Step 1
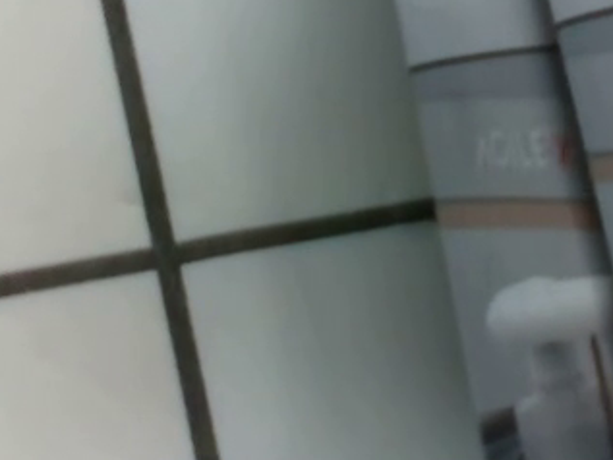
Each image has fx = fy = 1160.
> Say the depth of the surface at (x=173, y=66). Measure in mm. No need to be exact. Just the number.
166
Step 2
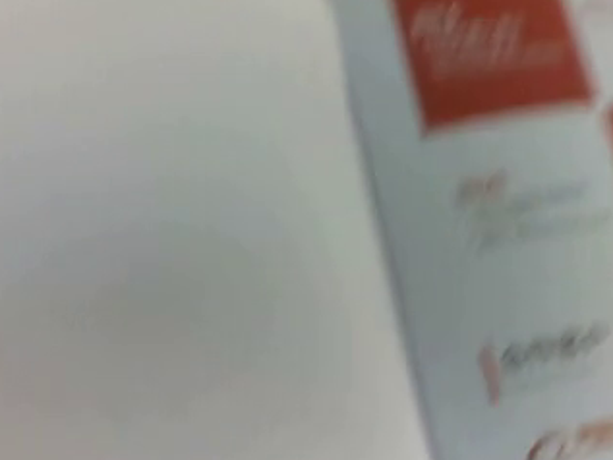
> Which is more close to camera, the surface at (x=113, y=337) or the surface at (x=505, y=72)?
surface at (x=113, y=337)
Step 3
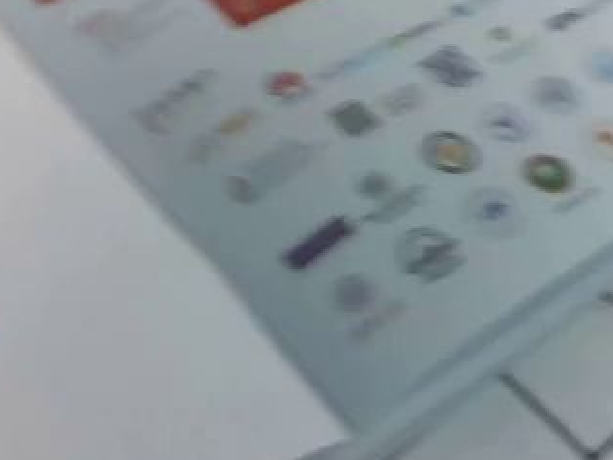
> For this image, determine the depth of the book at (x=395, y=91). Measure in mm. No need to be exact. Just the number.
401
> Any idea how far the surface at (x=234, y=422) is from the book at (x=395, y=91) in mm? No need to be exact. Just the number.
135
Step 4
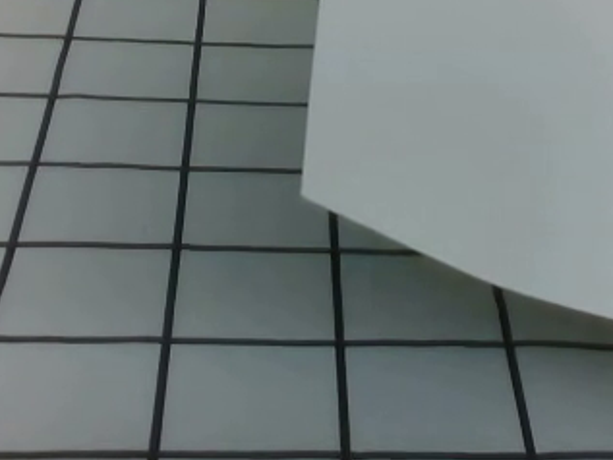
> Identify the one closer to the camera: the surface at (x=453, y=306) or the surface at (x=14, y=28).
surface at (x=453, y=306)
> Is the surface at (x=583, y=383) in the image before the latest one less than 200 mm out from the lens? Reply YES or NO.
NO.
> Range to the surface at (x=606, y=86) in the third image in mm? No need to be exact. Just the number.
411
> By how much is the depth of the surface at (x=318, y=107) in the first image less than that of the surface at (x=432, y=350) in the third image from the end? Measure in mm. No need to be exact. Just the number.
114
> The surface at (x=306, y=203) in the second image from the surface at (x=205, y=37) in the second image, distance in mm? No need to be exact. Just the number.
56
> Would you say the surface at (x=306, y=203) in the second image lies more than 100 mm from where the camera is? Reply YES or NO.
YES.
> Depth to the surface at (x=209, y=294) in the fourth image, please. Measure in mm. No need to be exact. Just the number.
354
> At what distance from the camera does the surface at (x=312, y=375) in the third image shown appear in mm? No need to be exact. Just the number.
349
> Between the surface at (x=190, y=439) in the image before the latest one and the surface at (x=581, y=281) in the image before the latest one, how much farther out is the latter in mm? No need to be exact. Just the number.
68
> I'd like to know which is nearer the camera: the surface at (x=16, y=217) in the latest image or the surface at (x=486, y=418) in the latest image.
surface at (x=486, y=418) in the latest image
